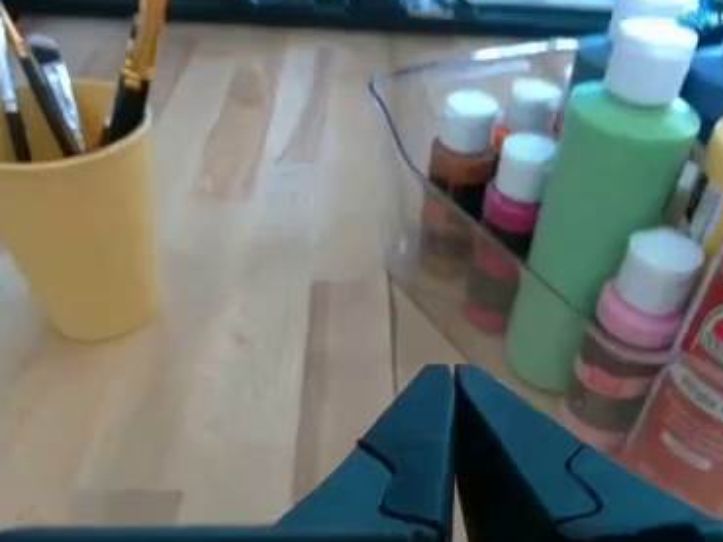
Input: Is it the case that the spot at pixel (514, 198) lies farther from the camera than the spot at pixel (314, 200)? Return a boolean.
Output: false
Input: Is it the case that the spot at pixel (128, 265) lies farther from the camera than the spot at pixel (600, 222)? Return a boolean.
Output: true
Input: Is it the case that the spot at pixel (191, 539) lies farther from the camera than the spot at pixel (512, 267)? Return a boolean.
Output: false
